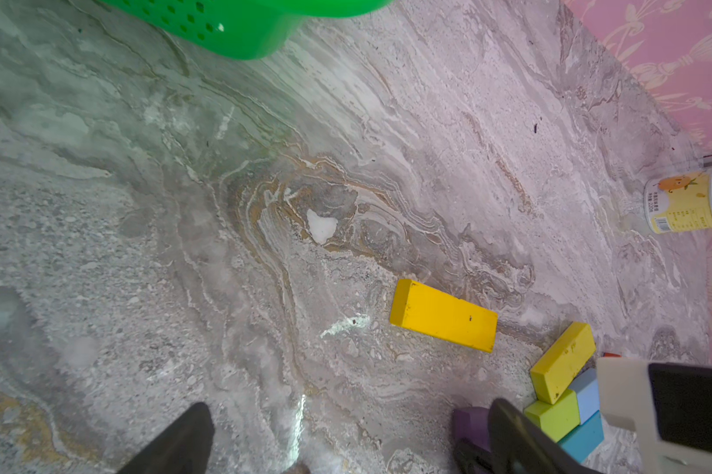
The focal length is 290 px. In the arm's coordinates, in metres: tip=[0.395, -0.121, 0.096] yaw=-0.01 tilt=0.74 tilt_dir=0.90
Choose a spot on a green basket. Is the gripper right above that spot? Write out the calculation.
Green basket: pixel (241, 24)
Spot straight below the gripper: (280, 355)
Gap right in the picture ≈ -0.031 m
Gap up in the picture ≈ 0.142 m
Picture right, in the arm's axes = (cos(yaw), sin(yaw)) = (cos(-0.01), sin(-0.01)) = (1.000, -0.010)
Picture up, in the arm's axes = (-sin(yaw), cos(yaw)) = (0.010, 1.000)
Move = gap right × picture right + gap up × picture up = -0.031 × (1.000, -0.010) + 0.142 × (0.010, 1.000) = (-0.030, 0.142) m
Target = tip + move = (0.395, -0.121) + (-0.030, 0.142) = (0.365, 0.021) m
Distance to move = √((-0.030)² + 0.142²) = 0.145 m
Lined up (within 0.02 m)? 0.145 ≥ 0.02, so no
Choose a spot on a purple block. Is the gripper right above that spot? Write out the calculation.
Purple block: pixel (469, 418)
Spot straight below the gripper: (280, 355)
Gap right in the picture ≈ 0.135 m
Gap up in the picture ≈ -0.055 m
Picture right, in the arm's axes = (cos(yaw), sin(yaw)) = (cos(-0.01), sin(-0.01)) = (1.000, -0.010)
Picture up, in the arm's axes = (-sin(yaw), cos(yaw)) = (0.010, 1.000)
Move = gap right × picture right + gap up × picture up = 0.135 × (1.000, -0.010) + (-0.055) × (0.010, 1.000) = (0.134, -0.056) m
Target = tip + move = (0.395, -0.121) + (0.134, -0.056) = (0.529, -0.177) m
Distance to move = √(0.134² + (-0.056)²) = 0.145 m
Lined up (within 0.02 m)? 0.145 ≥ 0.02, so no
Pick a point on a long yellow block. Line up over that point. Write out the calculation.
Long yellow block: pixel (428, 311)
Spot straight below the gripper: (280, 355)
Gap right in the picture ≈ 0.096 m
Gap up in the picture ≈ 0.020 m
Picture right, in the arm's axes = (cos(yaw), sin(yaw)) = (cos(-0.01), sin(-0.01)) = (1.000, -0.010)
Picture up, in the arm's axes = (-sin(yaw), cos(yaw)) = (0.010, 1.000)
Move = gap right × picture right + gap up × picture up = 0.096 × (1.000, -0.010) + 0.020 × (0.010, 1.000) = (0.096, 0.019) m
Target = tip + move = (0.395, -0.121) + (0.096, 0.019) = (0.491, -0.102) m
Distance to move = √(0.096² + 0.019²) = 0.098 m
Lined up before the move (within 0.02 m)? 0.098 ≥ 0.02, so no
